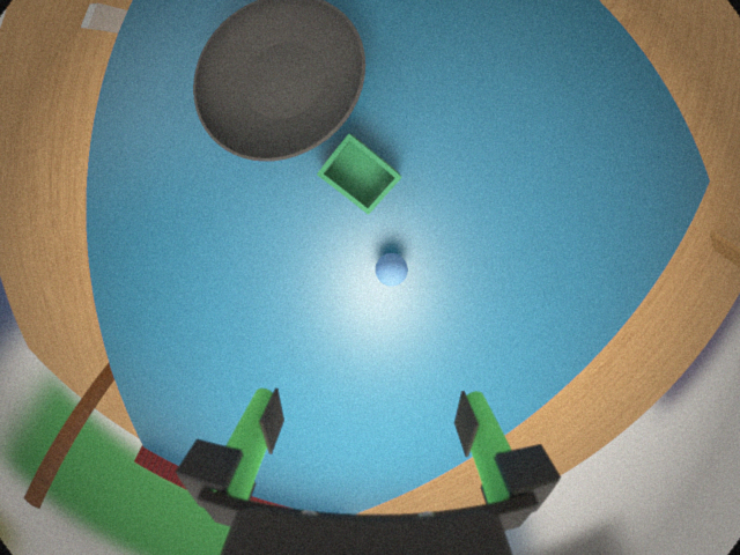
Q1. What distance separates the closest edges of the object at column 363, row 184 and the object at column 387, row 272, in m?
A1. 0.06 m

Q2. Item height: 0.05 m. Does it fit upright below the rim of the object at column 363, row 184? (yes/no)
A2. No

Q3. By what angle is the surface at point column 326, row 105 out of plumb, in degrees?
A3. 64 deg

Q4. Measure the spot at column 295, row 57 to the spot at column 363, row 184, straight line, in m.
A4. 0.18 m

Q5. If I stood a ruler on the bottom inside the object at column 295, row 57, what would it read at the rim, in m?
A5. 0.04 m

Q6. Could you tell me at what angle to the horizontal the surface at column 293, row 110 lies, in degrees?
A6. 1 deg

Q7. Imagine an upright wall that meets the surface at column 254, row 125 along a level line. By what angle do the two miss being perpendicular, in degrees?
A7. 26 deg

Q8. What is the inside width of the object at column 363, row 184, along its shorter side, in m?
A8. 0.05 m

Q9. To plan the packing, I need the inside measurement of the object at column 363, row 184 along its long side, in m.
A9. 0.06 m

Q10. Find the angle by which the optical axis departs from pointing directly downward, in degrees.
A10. 29 deg

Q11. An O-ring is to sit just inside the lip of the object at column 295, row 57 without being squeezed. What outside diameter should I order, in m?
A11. 0.19 m

